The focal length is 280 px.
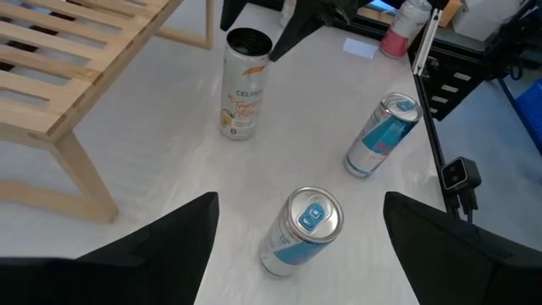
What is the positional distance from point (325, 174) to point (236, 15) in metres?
0.253

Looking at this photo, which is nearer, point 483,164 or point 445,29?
point 483,164

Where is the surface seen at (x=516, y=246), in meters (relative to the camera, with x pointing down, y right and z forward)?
(0.021, 0.056, 0.063)

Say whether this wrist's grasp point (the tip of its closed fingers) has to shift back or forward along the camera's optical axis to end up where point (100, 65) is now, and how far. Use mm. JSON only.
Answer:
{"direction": "forward", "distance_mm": 120}

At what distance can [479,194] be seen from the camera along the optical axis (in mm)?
1692

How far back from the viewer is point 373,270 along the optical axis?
351 mm

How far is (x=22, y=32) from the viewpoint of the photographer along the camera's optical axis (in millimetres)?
232

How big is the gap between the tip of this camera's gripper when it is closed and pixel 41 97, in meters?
0.211

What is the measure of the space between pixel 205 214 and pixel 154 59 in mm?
487

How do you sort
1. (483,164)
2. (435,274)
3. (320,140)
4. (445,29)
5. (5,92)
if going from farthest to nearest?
(445,29)
(483,164)
(320,140)
(5,92)
(435,274)

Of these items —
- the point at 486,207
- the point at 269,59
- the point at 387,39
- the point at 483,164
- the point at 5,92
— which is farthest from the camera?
the point at 483,164

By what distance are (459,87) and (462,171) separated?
1.560 ft

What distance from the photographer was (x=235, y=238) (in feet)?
1.110

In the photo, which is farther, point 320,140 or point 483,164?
point 483,164

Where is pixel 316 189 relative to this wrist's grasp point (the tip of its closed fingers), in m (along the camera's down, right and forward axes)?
(0.011, 0.028, 0.135)

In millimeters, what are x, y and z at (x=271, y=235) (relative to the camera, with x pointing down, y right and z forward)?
(82, -2, 278)

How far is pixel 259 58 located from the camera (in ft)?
1.012

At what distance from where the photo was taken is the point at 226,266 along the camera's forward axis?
317mm

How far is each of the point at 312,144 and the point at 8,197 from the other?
0.398m

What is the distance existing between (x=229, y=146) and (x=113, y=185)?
16.2cm

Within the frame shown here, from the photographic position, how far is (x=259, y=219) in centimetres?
35.9

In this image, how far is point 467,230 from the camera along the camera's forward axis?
7.2 centimetres

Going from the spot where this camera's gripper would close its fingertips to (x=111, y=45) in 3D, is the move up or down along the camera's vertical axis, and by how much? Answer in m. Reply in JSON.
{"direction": "up", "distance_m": 0.119}

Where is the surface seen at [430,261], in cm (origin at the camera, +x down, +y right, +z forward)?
(3.0, 4.5, 7.7)

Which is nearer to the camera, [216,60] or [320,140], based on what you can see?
[320,140]

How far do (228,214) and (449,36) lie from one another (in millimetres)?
3685

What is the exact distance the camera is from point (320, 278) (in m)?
0.332
